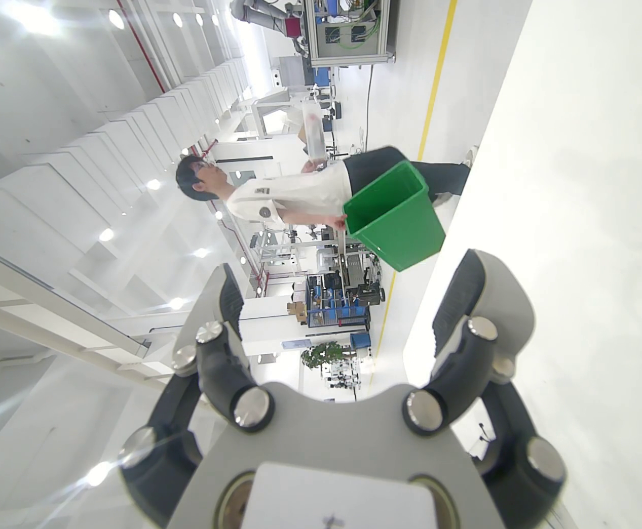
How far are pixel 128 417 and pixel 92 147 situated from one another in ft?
16.83

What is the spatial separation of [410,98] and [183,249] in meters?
5.46

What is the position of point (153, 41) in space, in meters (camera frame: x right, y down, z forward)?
(-3.049, -4.108, 4.125)

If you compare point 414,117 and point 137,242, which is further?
point 137,242

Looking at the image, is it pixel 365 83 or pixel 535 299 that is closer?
pixel 535 299

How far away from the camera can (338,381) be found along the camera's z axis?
664.3 centimetres

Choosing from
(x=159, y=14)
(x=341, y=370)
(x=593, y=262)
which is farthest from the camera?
(x=341, y=370)

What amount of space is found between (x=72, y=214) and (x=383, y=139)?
4163 mm

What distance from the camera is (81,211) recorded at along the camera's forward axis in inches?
126.55

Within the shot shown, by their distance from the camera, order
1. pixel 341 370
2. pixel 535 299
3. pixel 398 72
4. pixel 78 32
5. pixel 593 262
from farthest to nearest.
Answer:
pixel 341 370 → pixel 78 32 → pixel 398 72 → pixel 535 299 → pixel 593 262

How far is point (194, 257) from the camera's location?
559.0 cm

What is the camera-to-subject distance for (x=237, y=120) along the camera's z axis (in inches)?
236.77

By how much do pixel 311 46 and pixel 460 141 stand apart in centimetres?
196.5

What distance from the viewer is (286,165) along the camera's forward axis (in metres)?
6.15

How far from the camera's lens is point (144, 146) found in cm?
387.0

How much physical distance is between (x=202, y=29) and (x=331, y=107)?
3.31m

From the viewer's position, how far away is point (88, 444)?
14.494 feet

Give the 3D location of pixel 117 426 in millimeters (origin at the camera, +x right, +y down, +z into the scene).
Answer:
(-3876, 3092, 4953)

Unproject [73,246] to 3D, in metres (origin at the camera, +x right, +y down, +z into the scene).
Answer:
(-3.211, -0.262, 3.243)

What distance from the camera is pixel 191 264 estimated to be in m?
5.56

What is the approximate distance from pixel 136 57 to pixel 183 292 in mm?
4581

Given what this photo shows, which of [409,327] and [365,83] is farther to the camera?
[365,83]

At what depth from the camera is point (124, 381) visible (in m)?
5.26
